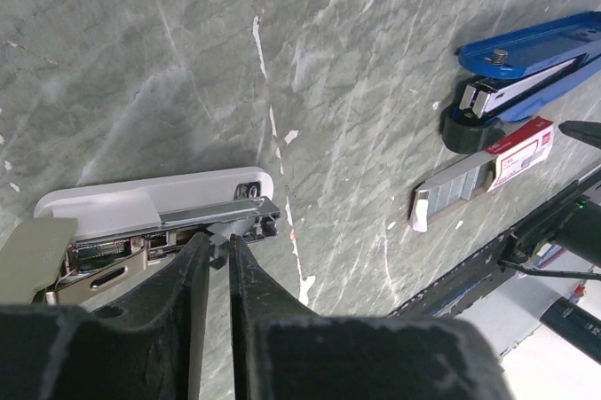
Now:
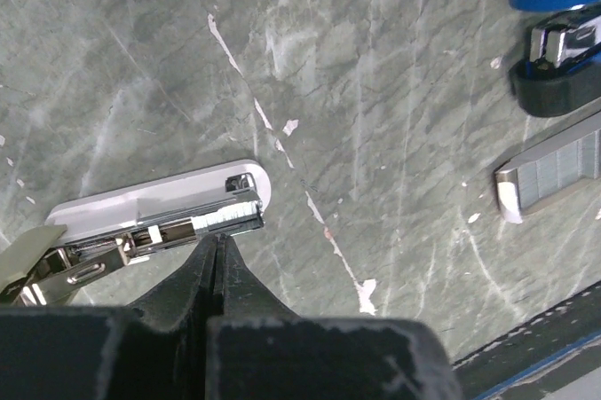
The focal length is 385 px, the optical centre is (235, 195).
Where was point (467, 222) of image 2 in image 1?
[386, 228]
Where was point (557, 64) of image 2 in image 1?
[479, 115]
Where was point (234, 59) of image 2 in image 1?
[264, 65]
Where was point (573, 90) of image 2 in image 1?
[483, 137]
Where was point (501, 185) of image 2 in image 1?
[419, 201]
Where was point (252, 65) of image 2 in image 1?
[277, 73]
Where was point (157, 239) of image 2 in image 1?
[172, 242]
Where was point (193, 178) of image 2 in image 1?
[204, 178]
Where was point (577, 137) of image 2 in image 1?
[467, 169]
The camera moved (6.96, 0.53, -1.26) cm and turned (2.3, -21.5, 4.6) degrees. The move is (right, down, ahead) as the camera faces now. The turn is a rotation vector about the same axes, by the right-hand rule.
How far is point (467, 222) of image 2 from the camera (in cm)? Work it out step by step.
Match in image 1: (386, 228)
Lens distortion: small
Without the rotation = (386, 228) rotated by (-2.3, 21.5, -4.6) degrees = (598, 232)
Shift in x = 598 - 467 = 131 px
Pixels from centre = 598 - 235 = 363 px
Depth = (focal length × move right - pixels from centre × move ahead) / shift = (385 × 6.96 - 363 × (-1.26)) / 131 = (2679.6 - (-457.38)) / 131 = 3136.98 / 131 = 23.9 cm
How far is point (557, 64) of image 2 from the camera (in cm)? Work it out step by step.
Match in image 1: (479, 115)
Lens distortion: small
Without the rotation = (479, 115) rotated by (-2.3, 21.5, -4.6) degrees = (745, 66)
Shift in x = 745 - 557 = 188 px
Pixels from centre = 745 - 235 = 510 px
Depth = (focal length × move right - pixels from centre × move ahead) / shift = (385 × 6.96 - 510 × (-1.26)) / 188 = (2679.6 - (-642.6)) / 188 = 3322.2 / 188 = 17.7 cm
